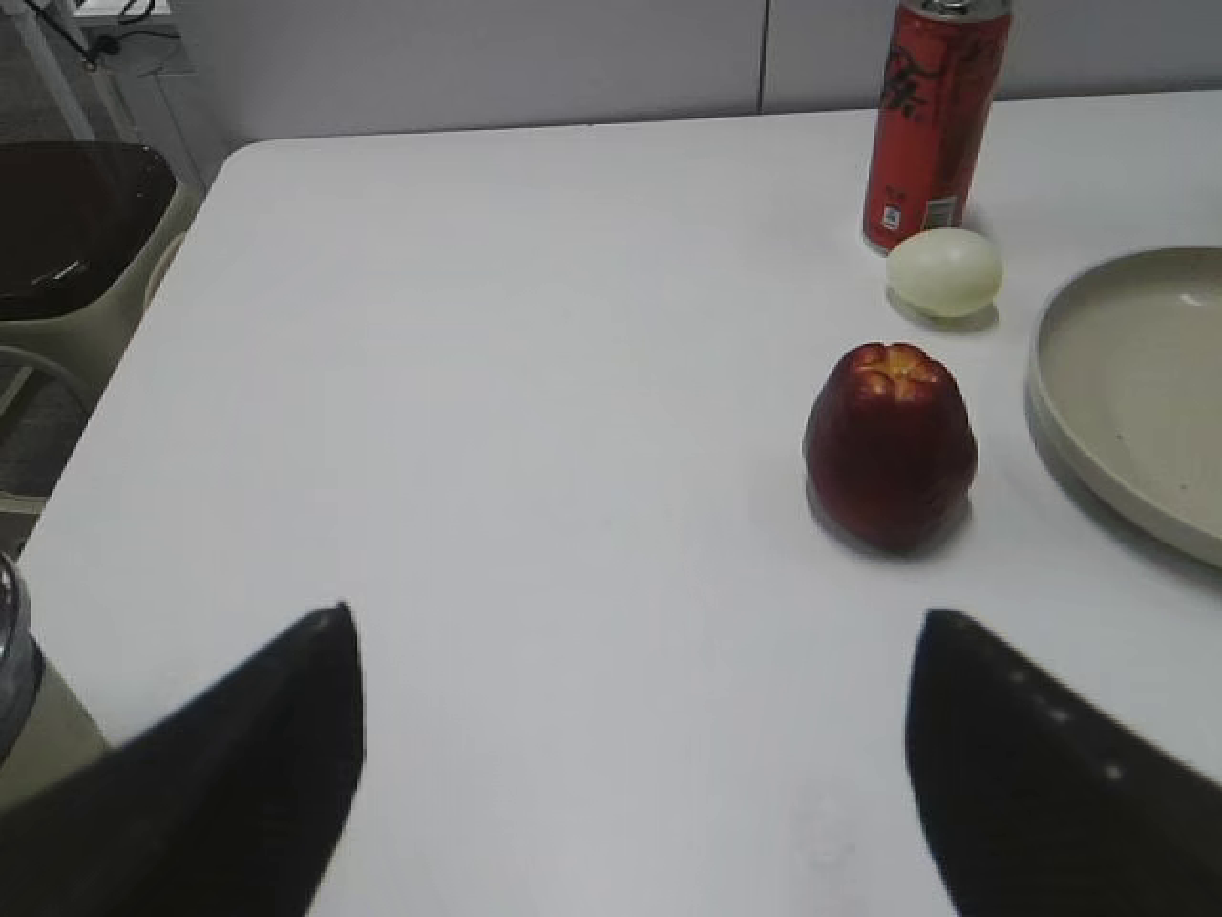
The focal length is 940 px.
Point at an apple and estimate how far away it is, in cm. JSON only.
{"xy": [890, 444], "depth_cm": 37.8}
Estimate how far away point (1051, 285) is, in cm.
53.0
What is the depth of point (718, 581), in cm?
41.5
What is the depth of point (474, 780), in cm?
36.2
